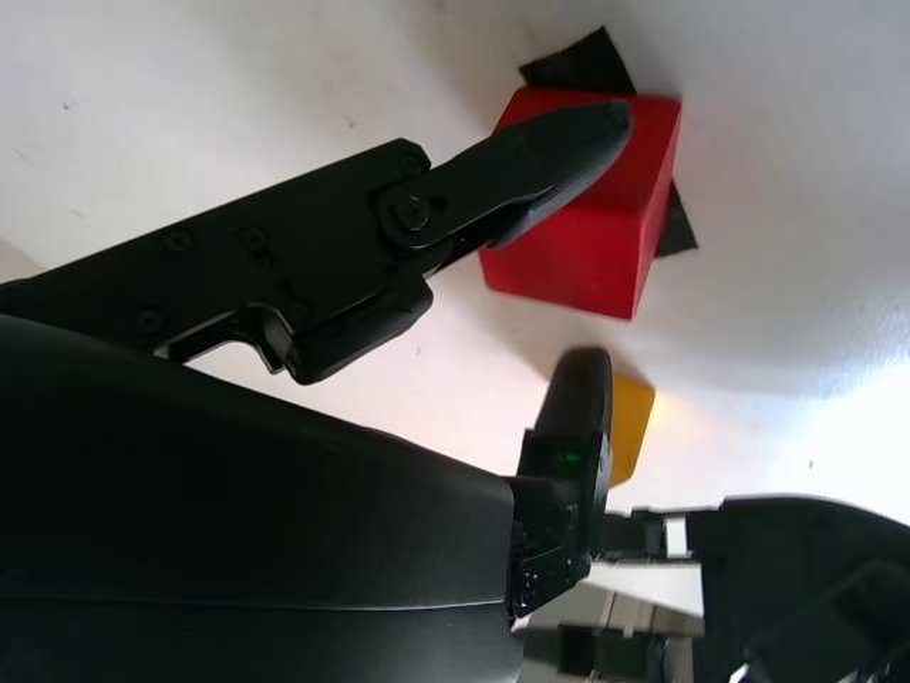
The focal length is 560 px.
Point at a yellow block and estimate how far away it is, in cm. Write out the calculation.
Position in the image: (633, 399)
Edge pixels: (631, 475), (634, 382)
Apparent size = √((634 − 631)² + (475 − 382)²) = 93 px
Actual size ≈ 4.7 cm
Distance = focal length × actual size / apparent size = 560 × 4.7 / 93 = 28.3 cm
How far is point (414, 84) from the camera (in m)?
0.190
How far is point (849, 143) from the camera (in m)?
0.149
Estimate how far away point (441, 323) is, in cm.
32.3
